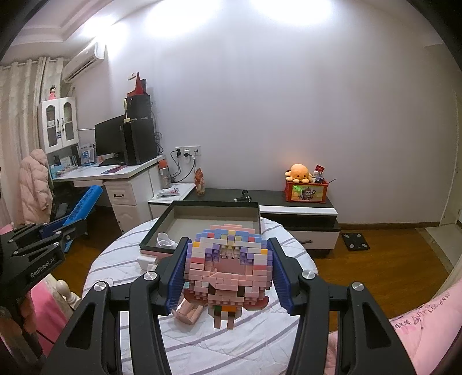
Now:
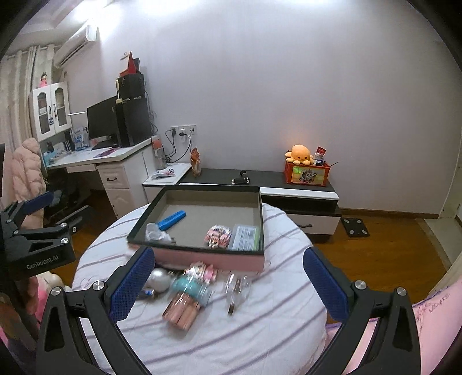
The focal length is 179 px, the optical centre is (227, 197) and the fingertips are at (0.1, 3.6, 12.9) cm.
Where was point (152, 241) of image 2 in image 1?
[163, 247]
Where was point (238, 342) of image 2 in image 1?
[240, 333]
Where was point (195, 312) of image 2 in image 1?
[201, 307]
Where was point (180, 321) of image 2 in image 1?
[188, 315]
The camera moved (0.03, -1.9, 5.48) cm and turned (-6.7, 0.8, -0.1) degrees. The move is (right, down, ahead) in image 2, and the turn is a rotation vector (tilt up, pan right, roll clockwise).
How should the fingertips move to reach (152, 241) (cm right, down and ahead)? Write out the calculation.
Match in image 1: (163, 247)
Lens distortion: small
Corrected for the turn = (163, 247) rotated by (6.7, -0.8, 0.1) degrees = (162, 225)
Disparity in y = 225 - 241 = -16 px
Pixels from centre = 225 - 197 = 28 px
Depth = (focal length · move down - pixels from centre · move ahead) / disparity = (179 · (-1.9) - 28 · 5.48) / (-16) = (-340.1 - 153.44) / (-16) = -493.54 / (-16) = 30.8 cm
Right of the camera ≈ -14.2 cm
Down from the camera ≈ 8.3 cm
From the fingertips = (right, down, depth) - fingertips = (-14.2, 8.3, 30.8) - (0.1, 3.6, 12.9) = (-14.3, 4.7, 17.9) cm
Between the fingers? no
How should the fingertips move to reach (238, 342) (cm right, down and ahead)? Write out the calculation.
Match in image 1: (240, 333)
Lens distortion: too large to triangulate
Depth by eye ≈ 19.7 cm
Right of the camera ≈ 1.7 cm
Down from the camera ≈ 21.1 cm
From the fingertips = (right, down, depth) - fingertips = (1.7, 21.1, 19.7) - (0.1, 3.6, 12.9) = (1.6, 17.5, 6.8) cm
Between the fingers? no
